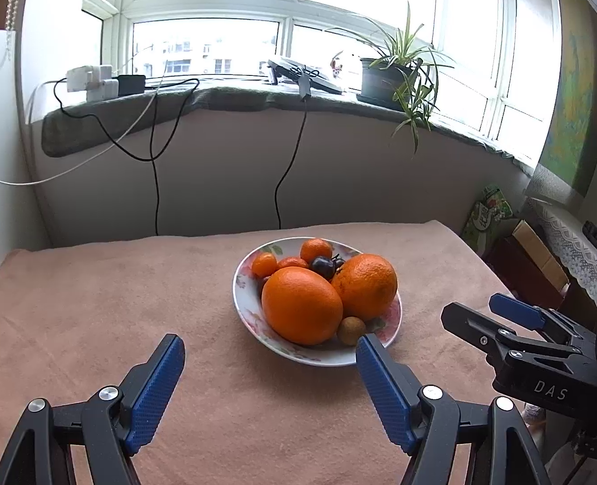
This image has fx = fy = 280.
So how far away from us is pixel (457, 395) in this picture in mm? Just the number. Answer: 215
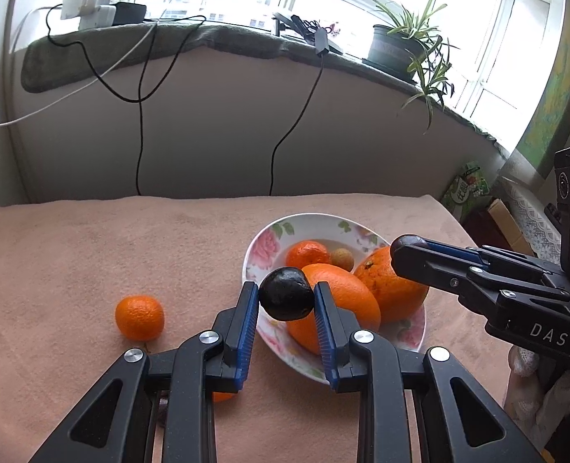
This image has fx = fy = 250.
So how far away from us is pixel (372, 202) in this picture in mm? Just the number. Answer: 386
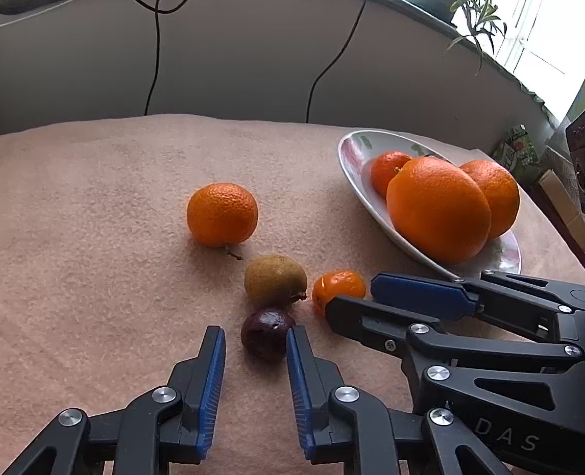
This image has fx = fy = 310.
So how far away from us is pixel (253, 140) in this picture in mm? Just the number. Answer: 262
